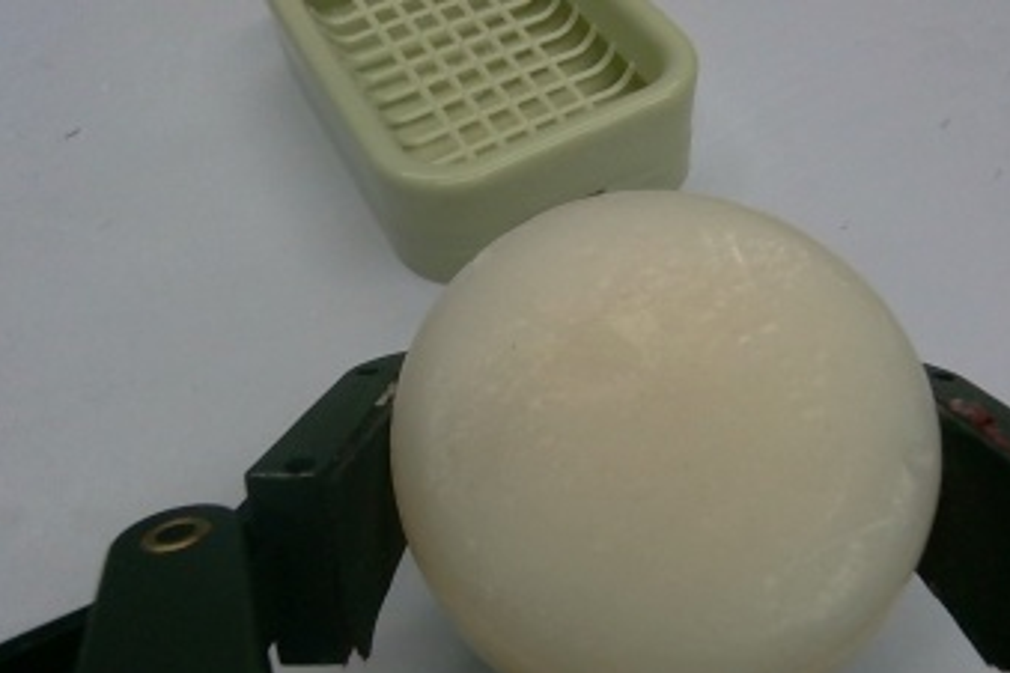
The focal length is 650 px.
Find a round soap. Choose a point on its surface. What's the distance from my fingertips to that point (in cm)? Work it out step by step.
Where the fingertips would meet: pixel (636, 400), depth: about 11.4 cm
Round soap: pixel (665, 445), depth: about 6.8 cm
Forward = object depth - fingertip depth = 6.8 - 11.4 = -4.6 cm
Right of the fingertips: about -0.1 cm
Down from the fingertips: about 0.2 cm
Straight-line distance = sqrt(forward^2 + right^2 + down^2) = sqrt((-4.6)^2 + (-0.1)^2 + 0.2^2) = 4.6 cm
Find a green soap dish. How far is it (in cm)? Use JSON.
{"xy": [505, 105], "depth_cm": 17.0}
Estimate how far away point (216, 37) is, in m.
0.210
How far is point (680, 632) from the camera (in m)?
0.063
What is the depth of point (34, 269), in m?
0.165
